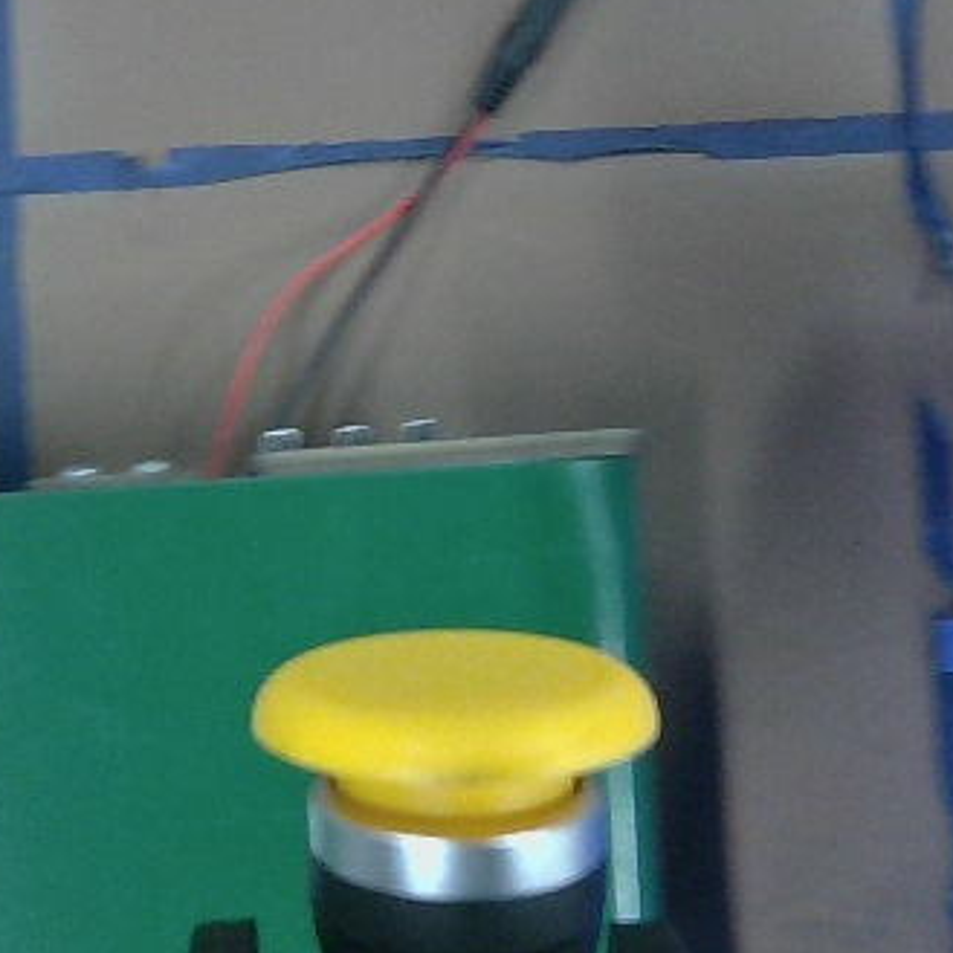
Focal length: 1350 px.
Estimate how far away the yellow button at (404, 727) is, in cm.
14.4
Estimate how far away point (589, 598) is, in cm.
27.4
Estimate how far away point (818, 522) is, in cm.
35.0
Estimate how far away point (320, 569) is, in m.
0.270
